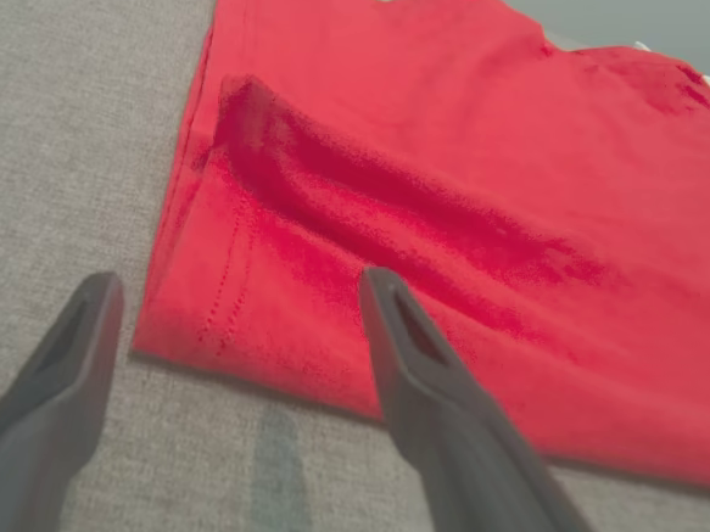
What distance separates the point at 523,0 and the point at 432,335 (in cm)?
63.7

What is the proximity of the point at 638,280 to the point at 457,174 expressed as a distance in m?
0.063

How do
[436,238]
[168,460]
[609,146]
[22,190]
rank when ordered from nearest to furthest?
1. [168,460]
2. [22,190]
3. [436,238]
4. [609,146]

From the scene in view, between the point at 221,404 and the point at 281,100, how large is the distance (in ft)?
0.244

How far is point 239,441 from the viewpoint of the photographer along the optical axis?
5.17 inches

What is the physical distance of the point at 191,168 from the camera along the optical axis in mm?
167

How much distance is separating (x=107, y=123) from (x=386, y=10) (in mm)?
174

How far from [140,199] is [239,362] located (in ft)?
0.188

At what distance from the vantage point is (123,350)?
132 mm

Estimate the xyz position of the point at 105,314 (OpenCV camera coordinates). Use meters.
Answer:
(-0.038, 0.008, 0.088)

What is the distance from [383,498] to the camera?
137mm

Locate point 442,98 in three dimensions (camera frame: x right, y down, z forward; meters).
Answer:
(0.034, -0.066, 0.242)

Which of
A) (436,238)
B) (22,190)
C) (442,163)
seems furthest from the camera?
(442,163)

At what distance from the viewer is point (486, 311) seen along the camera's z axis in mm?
166

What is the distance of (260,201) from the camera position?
0.525 ft

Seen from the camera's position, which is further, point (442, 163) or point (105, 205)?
point (442, 163)

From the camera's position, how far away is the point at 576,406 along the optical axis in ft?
0.507

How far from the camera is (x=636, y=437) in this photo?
0.159m

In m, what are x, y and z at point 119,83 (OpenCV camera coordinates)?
(-0.078, -0.061, 0.187)

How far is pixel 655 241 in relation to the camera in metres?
0.227

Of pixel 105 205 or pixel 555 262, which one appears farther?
pixel 555 262

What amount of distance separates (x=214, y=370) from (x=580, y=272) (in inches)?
4.40

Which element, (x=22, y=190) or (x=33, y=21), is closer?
(x=22, y=190)
